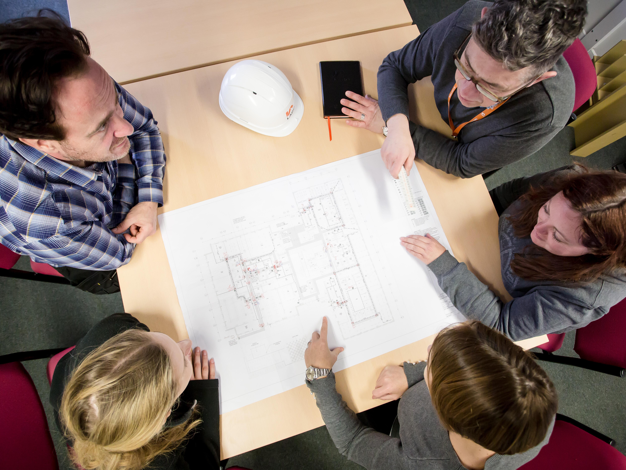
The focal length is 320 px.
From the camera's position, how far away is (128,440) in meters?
0.75

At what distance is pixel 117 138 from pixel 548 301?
126 cm

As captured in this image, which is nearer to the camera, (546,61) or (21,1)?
(546,61)

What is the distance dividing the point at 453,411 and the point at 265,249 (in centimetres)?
65

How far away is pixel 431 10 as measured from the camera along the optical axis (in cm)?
208

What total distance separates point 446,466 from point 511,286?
54 cm

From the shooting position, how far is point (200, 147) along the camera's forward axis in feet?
3.56

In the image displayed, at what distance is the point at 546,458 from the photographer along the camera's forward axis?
3.08 feet

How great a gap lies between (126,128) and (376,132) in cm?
75

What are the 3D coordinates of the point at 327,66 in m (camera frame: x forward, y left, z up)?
(1.12, -0.05, 0.58)

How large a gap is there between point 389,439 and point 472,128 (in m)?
0.99

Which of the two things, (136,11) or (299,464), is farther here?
(299,464)

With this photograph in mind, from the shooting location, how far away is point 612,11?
179 cm

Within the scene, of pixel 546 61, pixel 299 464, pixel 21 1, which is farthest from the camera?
pixel 21 1

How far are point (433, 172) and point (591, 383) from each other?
5.10 feet

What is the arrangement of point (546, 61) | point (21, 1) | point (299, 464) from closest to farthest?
point (546, 61) → point (299, 464) → point (21, 1)

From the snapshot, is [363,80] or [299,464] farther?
[299,464]

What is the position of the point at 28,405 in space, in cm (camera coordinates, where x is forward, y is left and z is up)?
(103, 88, -53)

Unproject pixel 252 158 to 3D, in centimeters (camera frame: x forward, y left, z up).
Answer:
(107, 20, 25)

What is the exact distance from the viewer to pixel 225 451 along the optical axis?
0.90 m

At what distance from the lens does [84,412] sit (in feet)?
2.47

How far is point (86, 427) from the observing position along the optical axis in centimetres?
76

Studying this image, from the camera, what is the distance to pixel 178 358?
0.87 meters
